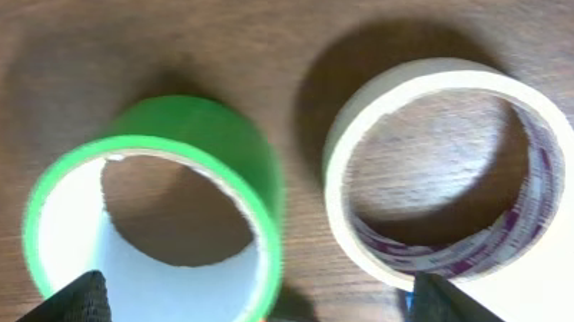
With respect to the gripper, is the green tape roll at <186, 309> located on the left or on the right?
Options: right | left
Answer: left
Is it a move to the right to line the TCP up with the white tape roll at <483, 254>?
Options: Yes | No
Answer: Yes
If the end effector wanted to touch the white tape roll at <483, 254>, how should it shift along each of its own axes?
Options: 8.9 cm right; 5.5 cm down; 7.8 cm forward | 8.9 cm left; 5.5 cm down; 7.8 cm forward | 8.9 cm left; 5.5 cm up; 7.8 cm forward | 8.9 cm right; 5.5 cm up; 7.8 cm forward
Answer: 8.9 cm right; 5.5 cm down; 7.8 cm forward
